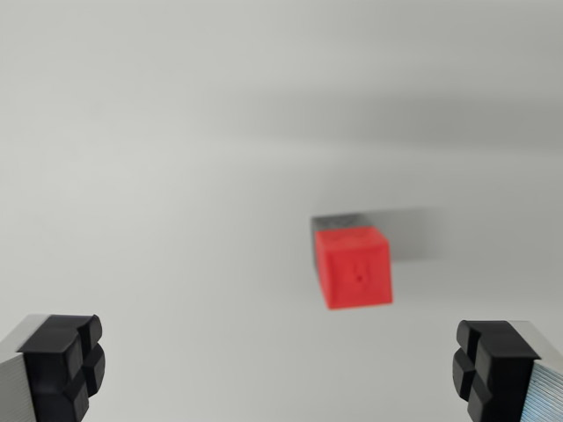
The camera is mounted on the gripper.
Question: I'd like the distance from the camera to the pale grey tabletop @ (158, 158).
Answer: Close to 0.440 meters.

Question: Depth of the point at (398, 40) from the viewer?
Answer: It's about 0.428 meters away.

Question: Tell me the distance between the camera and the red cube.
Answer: I'd estimate 0.364 meters.

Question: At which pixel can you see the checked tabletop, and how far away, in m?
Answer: I can't find the checked tabletop in this picture.

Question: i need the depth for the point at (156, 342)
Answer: It's roughly 0.476 meters from the lens.

